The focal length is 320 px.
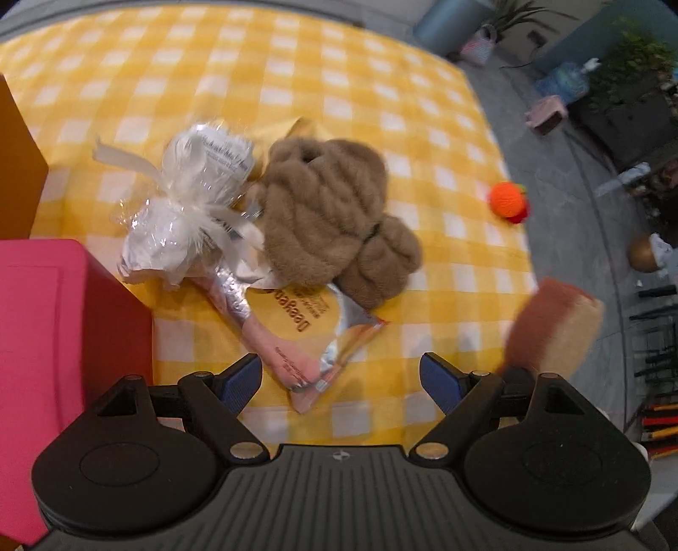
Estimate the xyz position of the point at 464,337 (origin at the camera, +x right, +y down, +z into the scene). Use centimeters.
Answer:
(10.5, 4.5, 25.4)

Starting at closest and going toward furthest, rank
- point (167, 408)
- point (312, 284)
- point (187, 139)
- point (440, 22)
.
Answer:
point (167, 408), point (187, 139), point (312, 284), point (440, 22)

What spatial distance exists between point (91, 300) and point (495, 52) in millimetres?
2257

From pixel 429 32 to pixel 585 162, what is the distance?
1.391m

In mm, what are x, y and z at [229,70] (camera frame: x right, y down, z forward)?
(-102, -198, 231)

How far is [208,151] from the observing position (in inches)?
5.34

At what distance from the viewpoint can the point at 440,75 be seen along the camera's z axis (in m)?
0.356

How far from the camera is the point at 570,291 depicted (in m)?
0.125

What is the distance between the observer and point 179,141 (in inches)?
5.35

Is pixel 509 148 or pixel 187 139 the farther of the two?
pixel 509 148

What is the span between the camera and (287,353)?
0.182 meters

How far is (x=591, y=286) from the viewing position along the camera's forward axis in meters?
1.122

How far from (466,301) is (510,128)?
1303 millimetres

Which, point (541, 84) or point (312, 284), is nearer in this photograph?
point (312, 284)

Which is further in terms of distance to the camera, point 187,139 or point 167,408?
point 187,139

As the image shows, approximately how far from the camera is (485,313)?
26.9cm

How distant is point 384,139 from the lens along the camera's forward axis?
0.900ft

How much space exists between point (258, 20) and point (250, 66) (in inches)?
4.14

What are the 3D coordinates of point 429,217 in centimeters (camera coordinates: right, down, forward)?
(8.0, -6.0, 27.1)

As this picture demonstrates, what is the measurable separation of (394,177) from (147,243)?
21.1 centimetres

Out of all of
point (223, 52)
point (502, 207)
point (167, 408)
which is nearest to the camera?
point (167, 408)

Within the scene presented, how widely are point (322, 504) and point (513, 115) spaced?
1664 millimetres

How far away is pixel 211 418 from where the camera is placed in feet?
0.234
